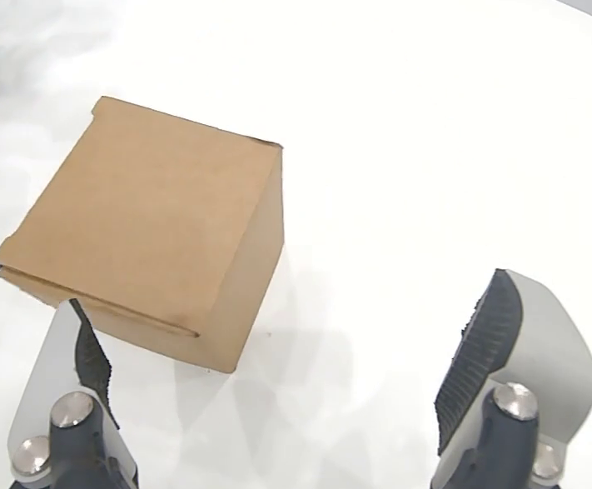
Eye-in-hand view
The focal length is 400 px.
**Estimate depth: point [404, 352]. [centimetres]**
21.5 centimetres

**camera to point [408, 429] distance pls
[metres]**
0.199 metres

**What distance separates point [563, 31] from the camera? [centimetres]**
32.7 centimetres

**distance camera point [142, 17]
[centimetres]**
32.8 centimetres

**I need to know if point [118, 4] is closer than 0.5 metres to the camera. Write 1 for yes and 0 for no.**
1

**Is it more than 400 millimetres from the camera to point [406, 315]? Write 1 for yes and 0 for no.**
0

